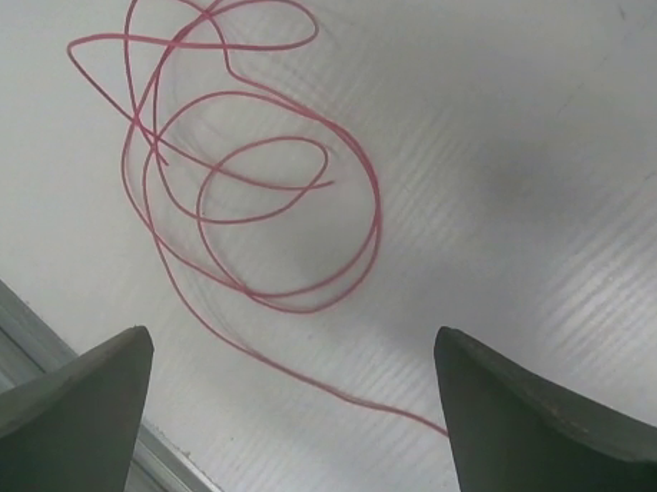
Tell me how far into the scene the spot at pixel (56, 72) sits, measured from the camera. Answer in a sentence.
It's 0.231 meters away.
Estimate how far from the lens the spot at pixel (232, 366) is. Answer in a sentence.
The depth is 0.222 meters.
how far away is the spot at pixel (388, 298) from the spot at pixel (56, 72)
Tell me briefly.
About 0.167 meters apart.
